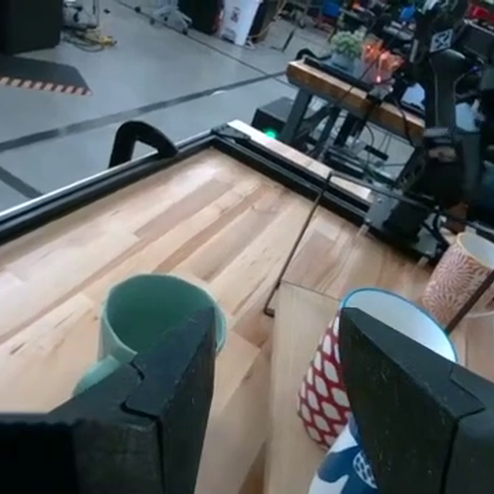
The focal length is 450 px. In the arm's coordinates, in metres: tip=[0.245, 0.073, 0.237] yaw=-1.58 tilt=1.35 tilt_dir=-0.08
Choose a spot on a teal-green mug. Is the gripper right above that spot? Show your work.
Teal-green mug: at (153, 301)
Going straight down, the gripper lands: below the picture
Gap right in the picture: about -0.030 m
Gap up in the picture: about 0.192 m
Picture right, in the arm's axes = (cos(yaw), sin(yaw)) = (cos(-1.58), sin(-1.58)) = (-0.009, -1.000)
Picture up, in the arm's axes = (-sin(yaw), cos(yaw)) = (1.000, -0.009)
Move = gap right * picture right + gap up * picture up = -0.030 * (-0.009, -1.000) + 0.192 * (1.000, -0.009) = (0.192, 0.028) m
Goal = tip + move = (0.245, 0.073) + (0.192, 0.028) = (0.437, 0.101) m
Length of the move = sqrt(0.192^2 + 0.028^2) = 0.194 m
Lined up (within 0.02 m)? 0.194 >= 0.02, so no
